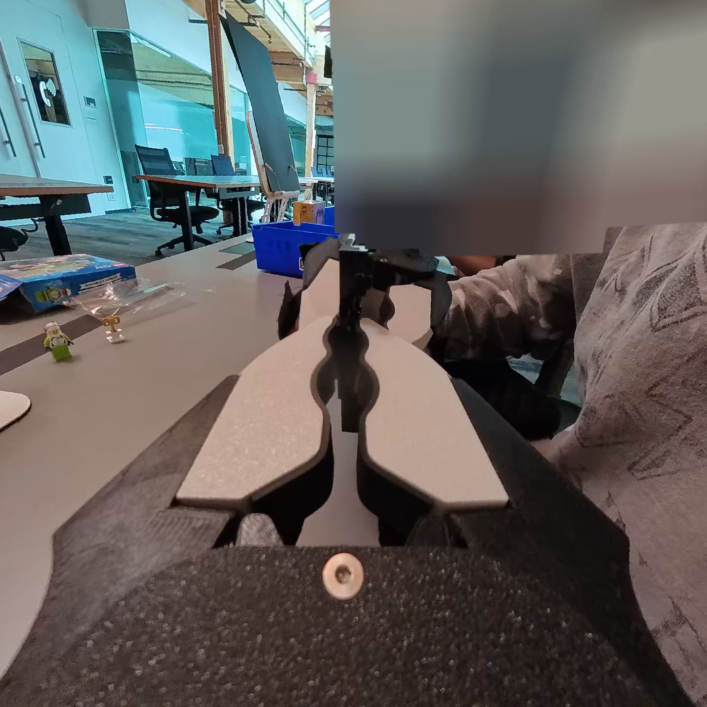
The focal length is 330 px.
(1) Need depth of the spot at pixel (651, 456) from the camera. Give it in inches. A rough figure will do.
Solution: Roughly 7 inches
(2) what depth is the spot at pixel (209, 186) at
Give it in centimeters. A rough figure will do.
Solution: Roughly 282 centimeters
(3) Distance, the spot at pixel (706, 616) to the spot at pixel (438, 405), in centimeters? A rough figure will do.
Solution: Roughly 16 centimeters
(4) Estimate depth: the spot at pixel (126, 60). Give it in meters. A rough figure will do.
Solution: Roughly 4.76 meters
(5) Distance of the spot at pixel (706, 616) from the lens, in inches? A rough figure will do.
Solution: Roughly 5 inches
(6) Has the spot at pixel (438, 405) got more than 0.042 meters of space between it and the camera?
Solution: Yep
